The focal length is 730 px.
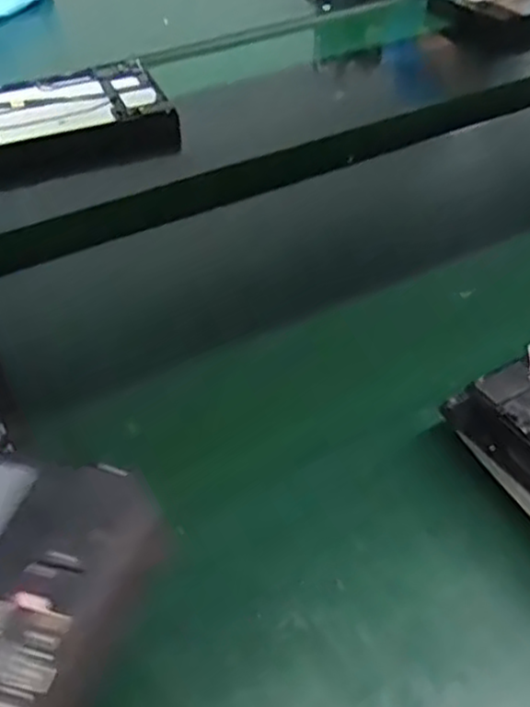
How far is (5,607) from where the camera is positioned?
0.231m

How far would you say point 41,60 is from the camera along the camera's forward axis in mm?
1086

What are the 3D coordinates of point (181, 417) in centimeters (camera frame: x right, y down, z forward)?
(-7.1, 5.4, 62.2)

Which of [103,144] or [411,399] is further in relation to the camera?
[103,144]

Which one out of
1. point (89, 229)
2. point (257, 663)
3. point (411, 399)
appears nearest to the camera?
point (257, 663)

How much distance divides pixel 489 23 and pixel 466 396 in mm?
762

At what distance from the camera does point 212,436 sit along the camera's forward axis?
617 millimetres

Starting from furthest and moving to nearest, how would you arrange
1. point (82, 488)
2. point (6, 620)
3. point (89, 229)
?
point (89, 229), point (82, 488), point (6, 620)

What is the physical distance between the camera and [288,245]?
0.593 metres

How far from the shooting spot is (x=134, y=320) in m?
0.623

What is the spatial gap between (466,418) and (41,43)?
0.921 meters

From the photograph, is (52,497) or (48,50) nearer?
(52,497)

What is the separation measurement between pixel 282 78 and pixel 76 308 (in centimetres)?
76.1

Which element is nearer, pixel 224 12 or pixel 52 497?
pixel 52 497

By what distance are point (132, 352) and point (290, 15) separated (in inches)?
29.36

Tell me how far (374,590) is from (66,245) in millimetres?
628

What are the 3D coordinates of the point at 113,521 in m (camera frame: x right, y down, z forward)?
(-0.052, 0.057, 0.251)

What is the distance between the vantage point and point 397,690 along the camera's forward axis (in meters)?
0.390

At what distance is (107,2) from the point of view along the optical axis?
1.147m

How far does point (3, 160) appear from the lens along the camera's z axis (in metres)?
0.758

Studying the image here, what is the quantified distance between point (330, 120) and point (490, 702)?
3.531 ft

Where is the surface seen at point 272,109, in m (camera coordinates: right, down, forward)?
(0.014, -0.427, 1.263)

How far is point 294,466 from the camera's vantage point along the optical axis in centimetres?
59.9
